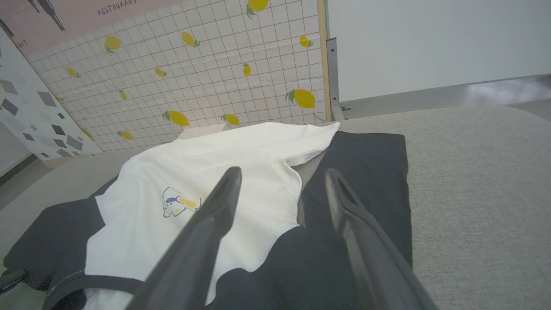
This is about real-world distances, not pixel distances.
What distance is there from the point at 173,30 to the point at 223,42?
17.9cm

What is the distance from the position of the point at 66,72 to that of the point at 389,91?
138.8 centimetres

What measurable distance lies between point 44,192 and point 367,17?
1.06 metres

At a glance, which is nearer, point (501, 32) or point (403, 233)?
point (403, 233)

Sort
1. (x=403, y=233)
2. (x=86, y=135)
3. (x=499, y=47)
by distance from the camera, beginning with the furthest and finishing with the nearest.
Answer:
(x=86, y=135), (x=499, y=47), (x=403, y=233)

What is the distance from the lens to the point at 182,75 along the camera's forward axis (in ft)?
2.69

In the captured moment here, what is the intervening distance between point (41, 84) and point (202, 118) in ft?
2.46

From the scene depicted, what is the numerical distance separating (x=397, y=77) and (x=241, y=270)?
3.243 feet

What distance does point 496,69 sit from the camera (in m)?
0.82

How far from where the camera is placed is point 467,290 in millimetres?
155

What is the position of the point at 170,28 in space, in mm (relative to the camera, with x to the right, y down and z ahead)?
(-360, -436, 718)

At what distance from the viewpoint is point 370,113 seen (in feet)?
3.24

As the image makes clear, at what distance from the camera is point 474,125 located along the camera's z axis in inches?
11.79

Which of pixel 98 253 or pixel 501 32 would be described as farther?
pixel 501 32

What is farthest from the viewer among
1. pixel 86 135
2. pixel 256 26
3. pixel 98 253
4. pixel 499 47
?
pixel 86 135

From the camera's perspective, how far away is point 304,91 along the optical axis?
0.80 meters

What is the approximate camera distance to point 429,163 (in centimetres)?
26.2

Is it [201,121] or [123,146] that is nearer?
[201,121]

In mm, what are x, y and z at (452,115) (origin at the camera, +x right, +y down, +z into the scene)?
(284, -63, 332)

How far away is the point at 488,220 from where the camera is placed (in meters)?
0.19

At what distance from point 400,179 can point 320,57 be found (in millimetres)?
591

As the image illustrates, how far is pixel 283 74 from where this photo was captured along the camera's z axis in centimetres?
76.9

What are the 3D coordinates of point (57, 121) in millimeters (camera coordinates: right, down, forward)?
(-1101, -168, 1028)
